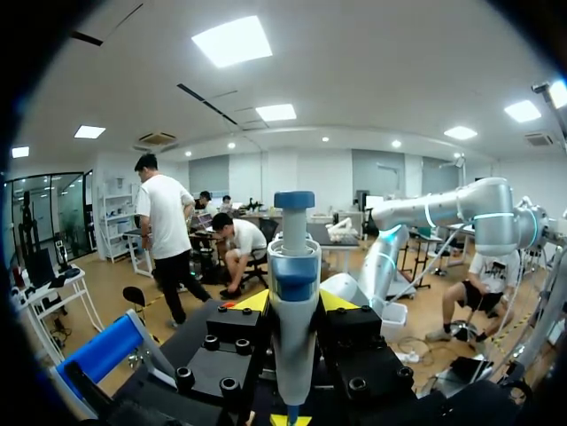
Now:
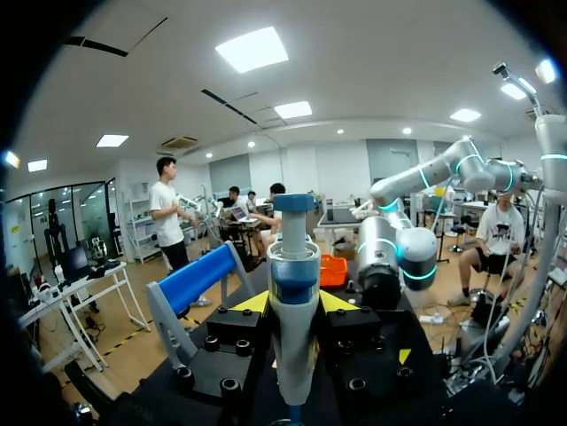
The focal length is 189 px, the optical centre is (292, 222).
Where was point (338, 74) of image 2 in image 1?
[328, 76]
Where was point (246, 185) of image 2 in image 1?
[224, 187]
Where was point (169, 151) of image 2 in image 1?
[147, 146]
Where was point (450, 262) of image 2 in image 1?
[431, 288]
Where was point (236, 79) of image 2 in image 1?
[215, 74]
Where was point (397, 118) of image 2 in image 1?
[387, 130]
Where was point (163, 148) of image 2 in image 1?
[140, 143]
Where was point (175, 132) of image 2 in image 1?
[153, 128]
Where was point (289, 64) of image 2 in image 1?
[272, 61]
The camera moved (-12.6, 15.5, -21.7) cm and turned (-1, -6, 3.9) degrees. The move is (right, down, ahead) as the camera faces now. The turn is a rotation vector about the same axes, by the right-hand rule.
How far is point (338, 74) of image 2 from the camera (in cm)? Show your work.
Match in image 1: (328, 76)
Lens distortion: too large to triangulate
Depth ~ 181.9 cm
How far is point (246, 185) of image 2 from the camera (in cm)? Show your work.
Match in image 1: (224, 187)
Lens distortion: small
With the camera's turn undone = (224, 187) rotated by (1, 6, -3.9) degrees = (243, 189)
Disparity in y = 189 - 185 = 4 px, too small to triangulate
Depth ~ 596.1 cm
